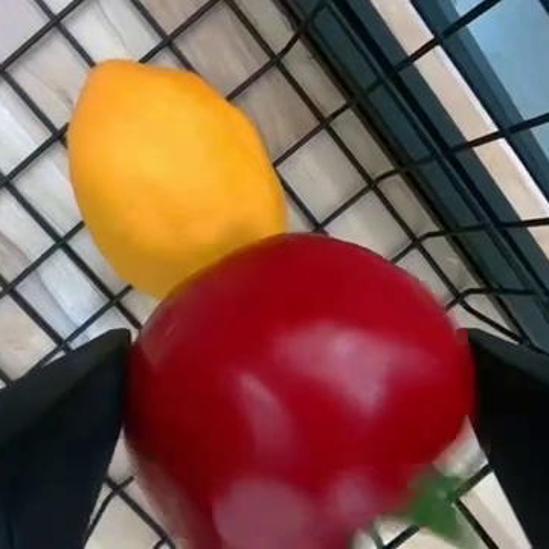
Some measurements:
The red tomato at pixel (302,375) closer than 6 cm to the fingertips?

yes

